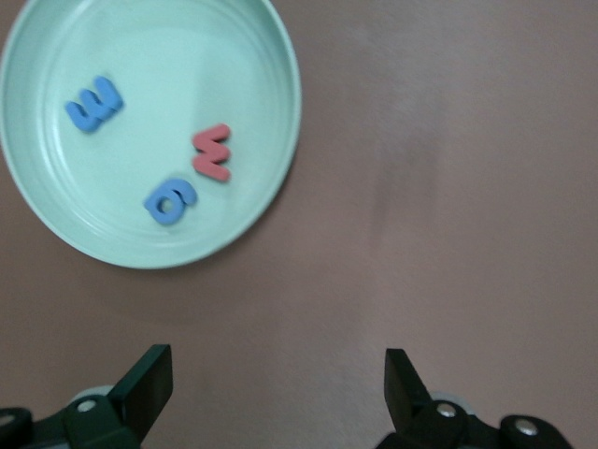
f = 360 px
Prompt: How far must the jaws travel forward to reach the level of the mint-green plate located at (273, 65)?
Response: ~78 mm.

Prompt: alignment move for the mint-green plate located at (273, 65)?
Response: Left 8 mm, up 159 mm.

